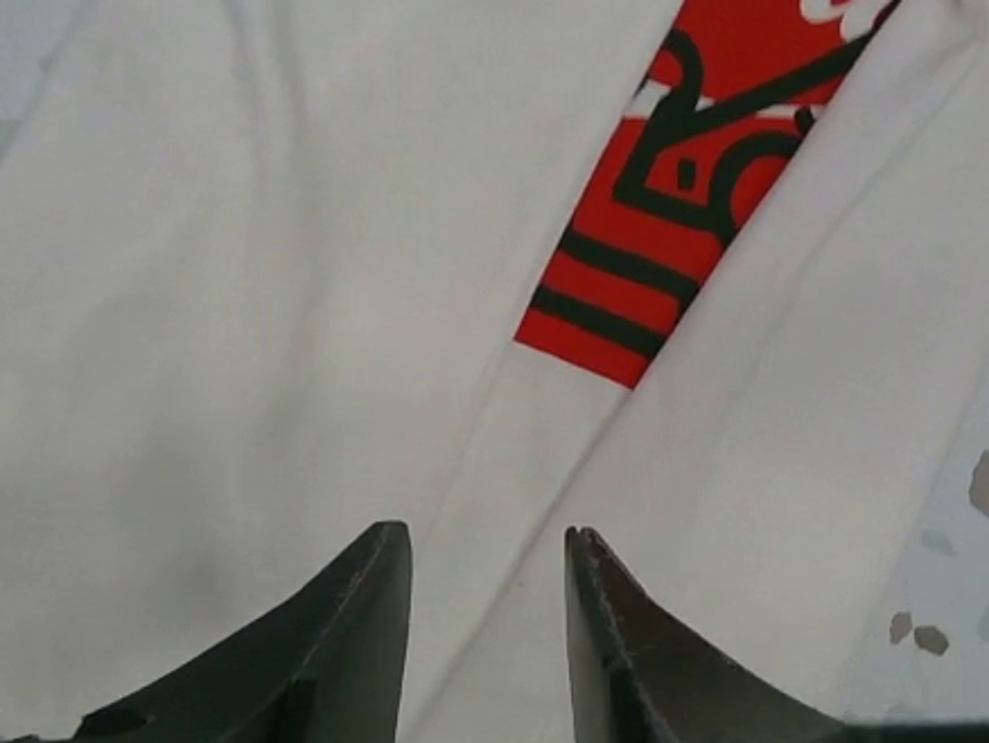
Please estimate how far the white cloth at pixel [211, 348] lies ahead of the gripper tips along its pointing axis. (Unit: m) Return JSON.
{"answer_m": 0.078}

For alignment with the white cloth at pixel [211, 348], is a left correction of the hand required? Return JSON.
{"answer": true}

